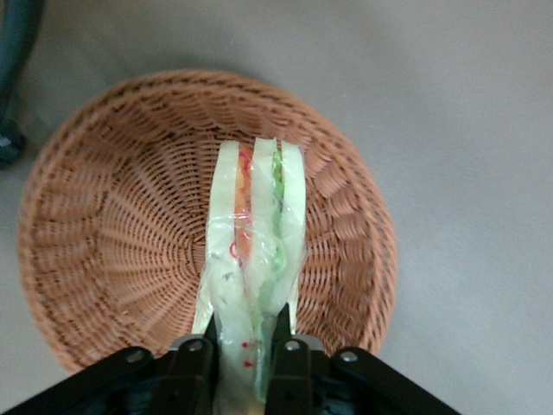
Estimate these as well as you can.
sensor-to-wicker basket seen at column 104, row 243 distance (centimetres): 30.3
sensor-to-surface at column 410, row 52 distance (centimetres): 26.5
sensor-to-surface at column 17, row 323 distance (centimetres): 33.7
sensor-to-surface at column 123, row 14 distance (centimetres): 27.8
